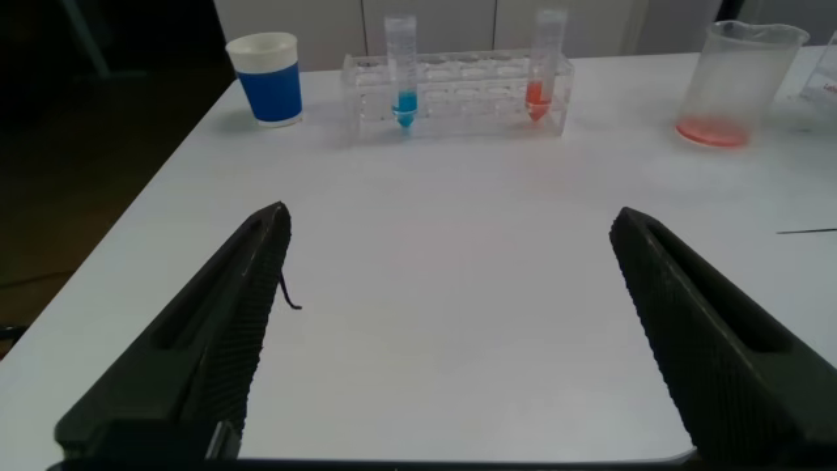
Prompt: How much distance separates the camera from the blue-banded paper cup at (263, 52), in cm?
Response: 44.3cm

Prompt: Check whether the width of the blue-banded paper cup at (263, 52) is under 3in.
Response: yes

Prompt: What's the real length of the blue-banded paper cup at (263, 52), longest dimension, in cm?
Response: 10.4cm

